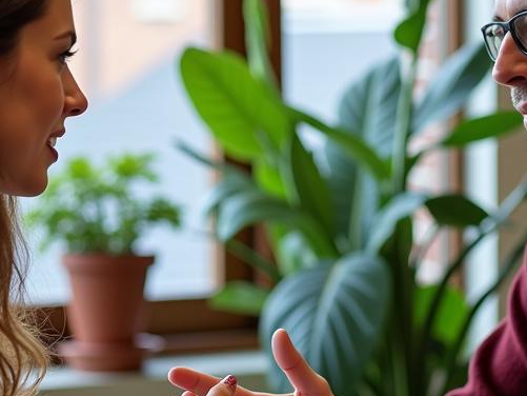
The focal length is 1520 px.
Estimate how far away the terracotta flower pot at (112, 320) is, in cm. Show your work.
Opposite edges: (107, 253), (107, 373)
True size ≈ 27.5 cm
Size in the image = 373 − 253 = 120 px
Depth = focal length × true size ÷ size in the image = 1520 × 27.5 ÷ 120 = 348.3 cm
